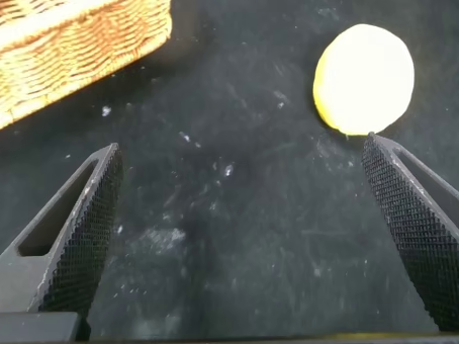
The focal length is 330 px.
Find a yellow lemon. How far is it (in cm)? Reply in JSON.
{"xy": [362, 87], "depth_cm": 20.7}
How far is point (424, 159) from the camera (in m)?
0.257
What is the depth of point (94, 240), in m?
0.095
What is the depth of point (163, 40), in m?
0.240
